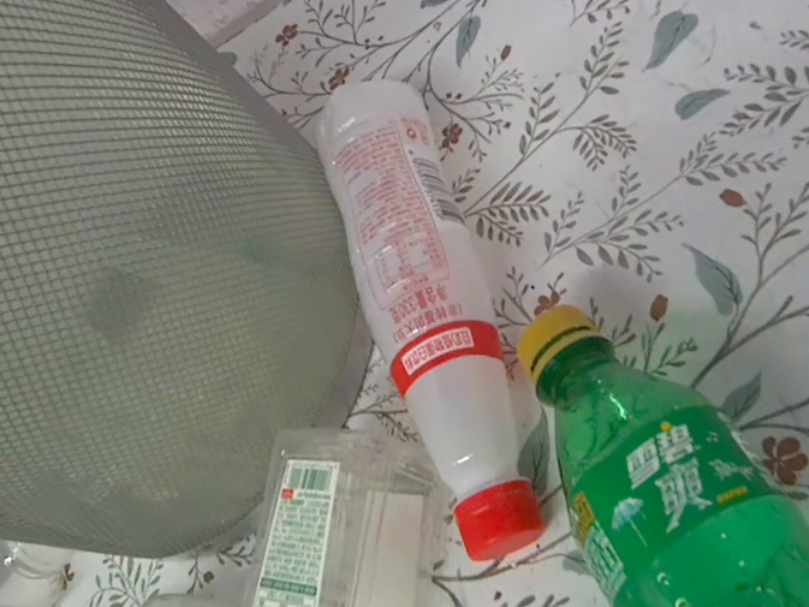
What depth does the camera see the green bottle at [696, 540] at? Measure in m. ~0.219 m
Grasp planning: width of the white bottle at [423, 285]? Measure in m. ~0.049 m
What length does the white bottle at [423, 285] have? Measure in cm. ~20.2 cm
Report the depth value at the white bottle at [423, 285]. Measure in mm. ~323 mm
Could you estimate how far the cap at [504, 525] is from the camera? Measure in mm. ~286 mm
